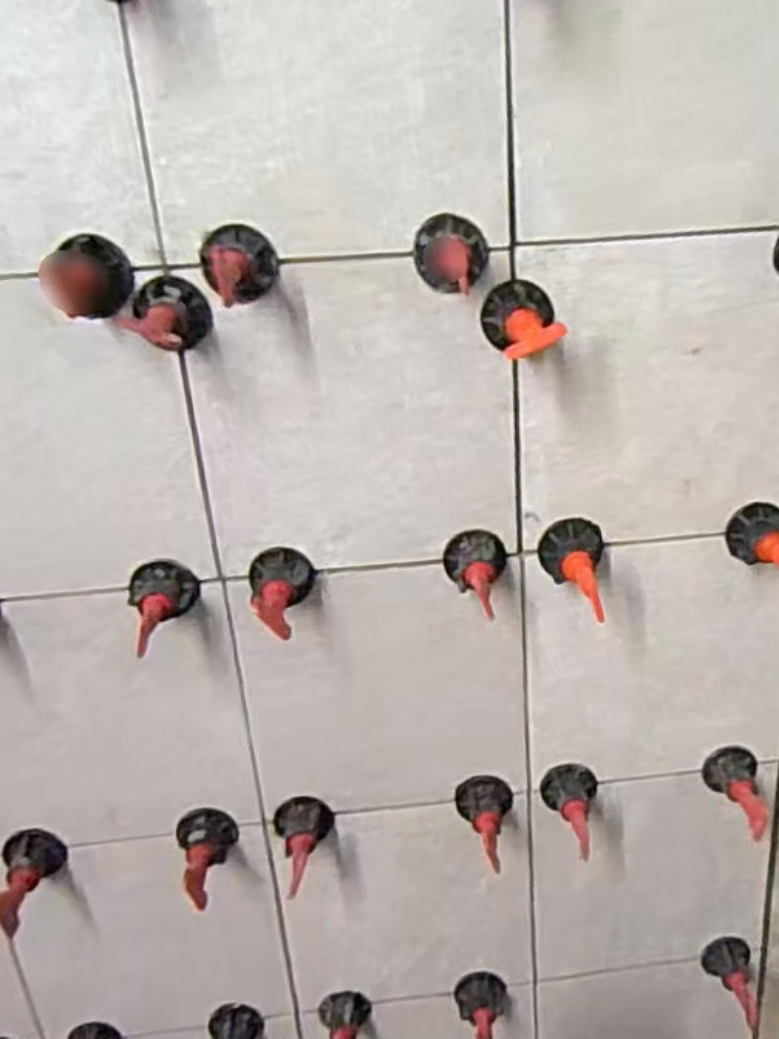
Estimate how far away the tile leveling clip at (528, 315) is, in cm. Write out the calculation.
Edges: (497, 284), (539, 355)
Real size ~ 3.6 cm
Apparent size = sqrt((539 - 497)**2 + (355 - 284)**2) = 82 px
Focal length ~ 890 px
Depth = focal length * real size / apparent size = 890 * 3.6 / 82 = 39.1 cm
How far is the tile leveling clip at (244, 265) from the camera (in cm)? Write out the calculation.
Edges: (233, 223), (233, 307)
Real size ~ 3.4 cm
Apparent size = 307 - 223 = 84 px
Depth = focal length * real size / apparent size = 890 * 3.4 / 84 = 36.0 cm
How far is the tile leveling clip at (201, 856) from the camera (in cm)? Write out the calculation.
Edges: (232, 817), (189, 902)
Real size ~ 5.0 cm
Apparent size = sqrt((232 - 189)**2 + (902 - 817)**2) = 95 px
Depth = focal length * real size / apparent size = 890 * 5.0 / 95 = 46.8 cm
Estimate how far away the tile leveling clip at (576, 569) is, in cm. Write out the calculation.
Edges: (597, 525), (596, 621)
Real size ~ 4.6 cm
Apparent size = sqrt((597 - 596)**2 + (621 - 525)**2) = 96 px
Depth = focal length * real size / apparent size = 890 * 4.6 / 96 = 42.6 cm
